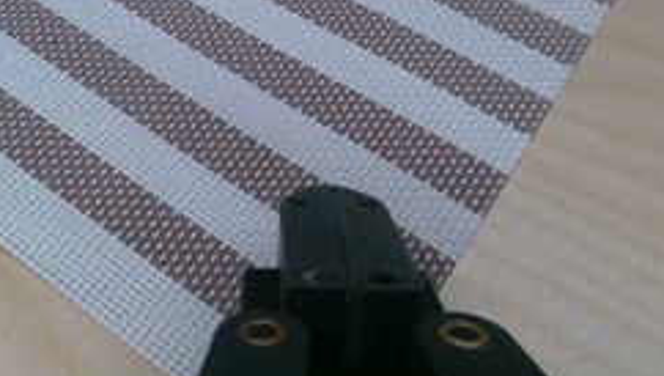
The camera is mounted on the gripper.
Out of the mat seen at column 141, row 39 and pixel column 572, row 333, closest to the camera is pixel column 572, row 333.
Out of pixel column 264, row 174 and pixel column 344, row 349, closest to the camera is pixel column 344, row 349.
Out of pixel column 215, row 26 and pixel column 78, row 198, closest to the camera is pixel column 78, row 198.
In this image, the depth of pixel column 569, row 295 is roughly 12.0 cm.
